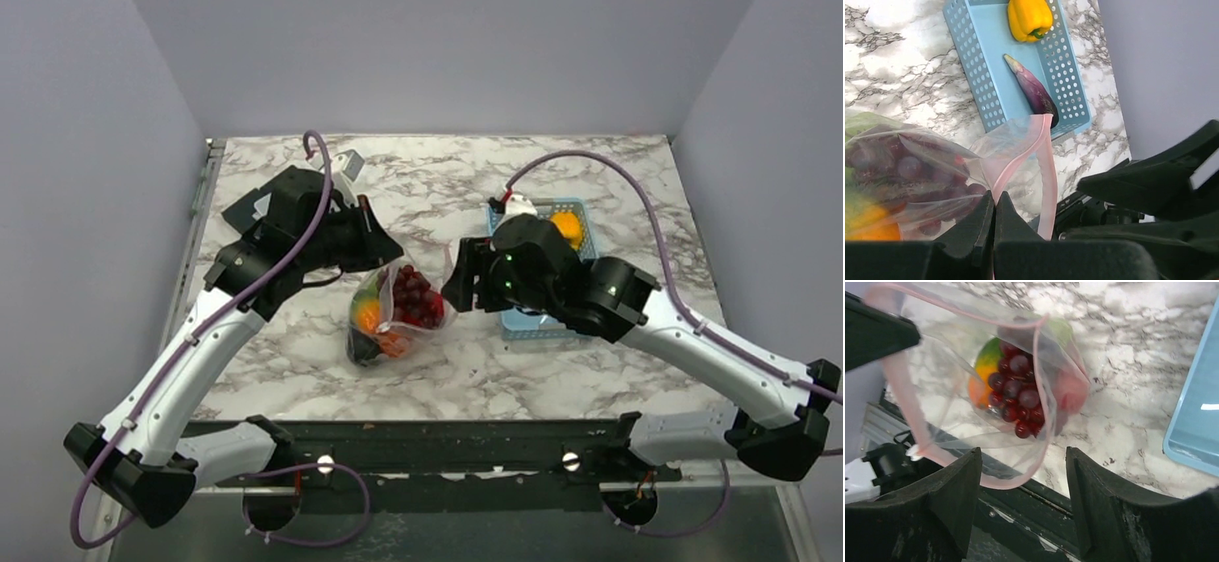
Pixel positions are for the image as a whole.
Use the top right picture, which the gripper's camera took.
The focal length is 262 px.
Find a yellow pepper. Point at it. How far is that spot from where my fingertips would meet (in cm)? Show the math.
Where the fingertips would meet: at (997, 196), depth ~ 14.9 cm
Yellow pepper: at (1028, 18), depth ~ 47.0 cm
Ahead = object depth - fingertip depth = 47.0 - 14.9 = 32.1 cm
Right of the fingertips ~ 4.2 cm
Down from the fingertips ~ -28.1 cm
Straight-line distance = sqrt(ahead**2 + right**2 + down**2) = sqrt(32.1**2 + 4.2**2 + (-28.1)**2) = 42.9 cm
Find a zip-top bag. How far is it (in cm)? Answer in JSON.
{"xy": [914, 180], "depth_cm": 27.6}
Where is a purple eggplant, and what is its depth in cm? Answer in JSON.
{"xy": [1030, 90], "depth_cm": 50.9}
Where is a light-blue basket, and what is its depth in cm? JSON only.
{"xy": [963, 60], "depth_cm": 44.3}
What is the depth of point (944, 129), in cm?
43.6
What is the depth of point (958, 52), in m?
0.45
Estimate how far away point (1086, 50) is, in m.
0.67
